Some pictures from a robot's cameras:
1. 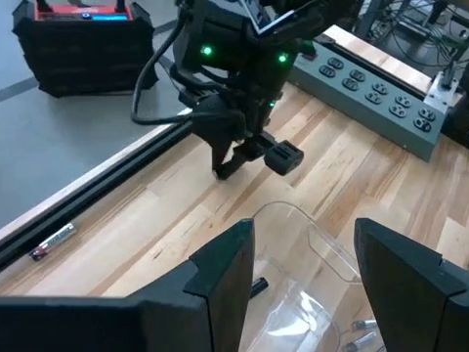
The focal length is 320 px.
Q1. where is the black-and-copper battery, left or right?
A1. Left.

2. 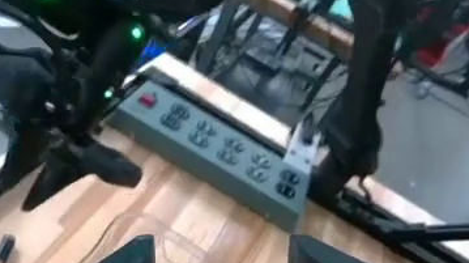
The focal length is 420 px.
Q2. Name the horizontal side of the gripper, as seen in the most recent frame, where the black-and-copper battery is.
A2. Left.

